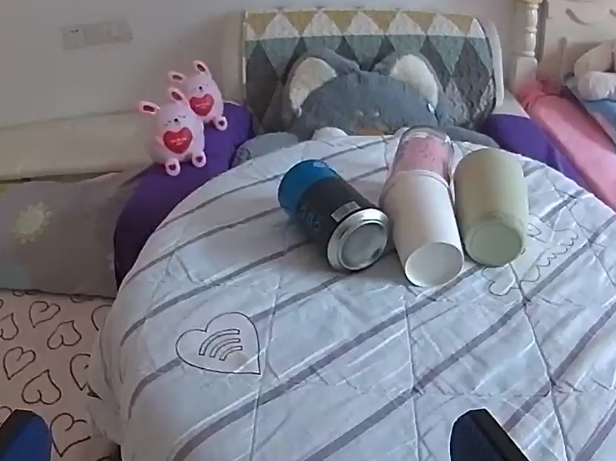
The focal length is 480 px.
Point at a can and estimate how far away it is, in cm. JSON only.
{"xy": [346, 228], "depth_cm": 38.6}
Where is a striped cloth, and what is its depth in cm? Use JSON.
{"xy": [281, 401], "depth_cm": 31.7}
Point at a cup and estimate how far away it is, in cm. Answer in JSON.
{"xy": [490, 189], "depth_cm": 39.2}
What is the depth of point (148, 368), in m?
0.355
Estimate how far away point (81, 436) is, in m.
0.792
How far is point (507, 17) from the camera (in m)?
1.089
